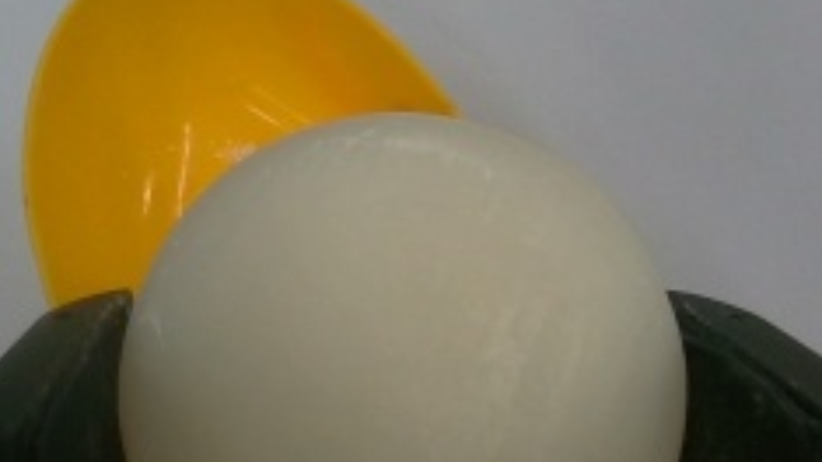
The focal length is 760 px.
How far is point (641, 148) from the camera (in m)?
0.18
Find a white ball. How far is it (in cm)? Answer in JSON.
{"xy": [404, 390], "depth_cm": 7.9}
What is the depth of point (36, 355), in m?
0.08
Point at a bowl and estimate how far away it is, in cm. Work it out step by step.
Location: (169, 92)
Opposite edges: (26, 178), (351, 0)
Apparent size = √((351 − 26)² + (178 − 0)²) = 371 px
Real size ≈ 6.8 cm
Depth = focal length × real size / apparent size = 760 × 6.8 / 371 = 13.9 cm
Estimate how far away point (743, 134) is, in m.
0.18
